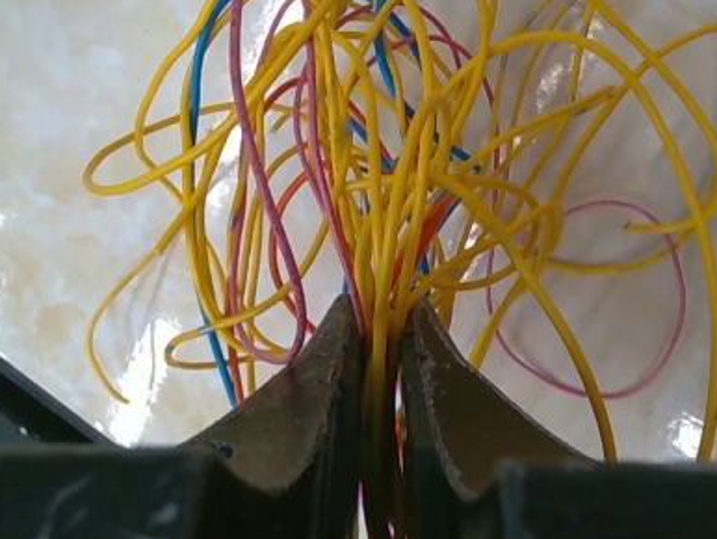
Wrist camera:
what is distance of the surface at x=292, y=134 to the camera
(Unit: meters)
Looks like 0.207 meters.

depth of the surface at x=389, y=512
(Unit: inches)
Around 4.2 inches.

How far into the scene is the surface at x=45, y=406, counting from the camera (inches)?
11.3 inches, roughly.

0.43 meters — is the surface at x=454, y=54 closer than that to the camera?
Yes.

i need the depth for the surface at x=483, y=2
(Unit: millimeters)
175 millimeters from the camera.

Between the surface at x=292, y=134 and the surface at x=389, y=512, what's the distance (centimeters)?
Around 12.7 centimeters.

